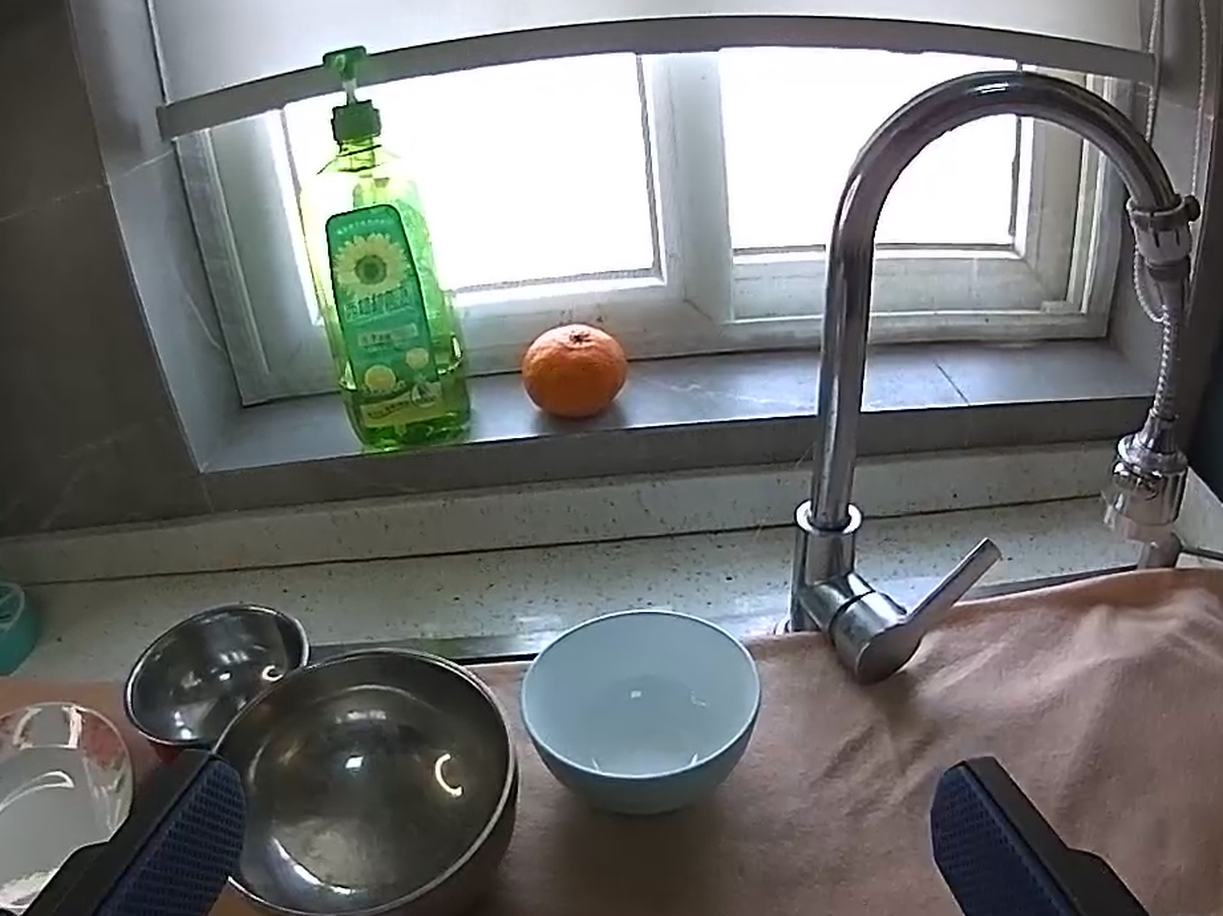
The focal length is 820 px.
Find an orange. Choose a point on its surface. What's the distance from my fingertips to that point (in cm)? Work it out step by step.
Where the fingertips would meet: at (592, 747), depth ≈ 12.9 cm
Orange: at (575, 371), depth ≈ 57.0 cm
Ahead = object depth - fingertip depth = 57.0 - 12.9 = 44.1 cm
Right of the fingertips ≈ -0.8 cm
Down from the fingertips ≈ -14.2 cm
Distance = √(ahead² + right² + down²) = √(44.1² + (-0.8)² + (-14.2)²) = 46.3 cm
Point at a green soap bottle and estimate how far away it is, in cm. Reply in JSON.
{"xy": [389, 317], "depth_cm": 52.2}
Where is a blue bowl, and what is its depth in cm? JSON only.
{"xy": [642, 709], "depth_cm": 39.9}
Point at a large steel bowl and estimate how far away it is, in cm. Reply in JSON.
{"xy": [369, 795], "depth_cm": 36.2}
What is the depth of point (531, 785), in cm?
39.8
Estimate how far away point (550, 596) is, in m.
0.57
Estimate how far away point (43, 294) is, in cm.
49.7
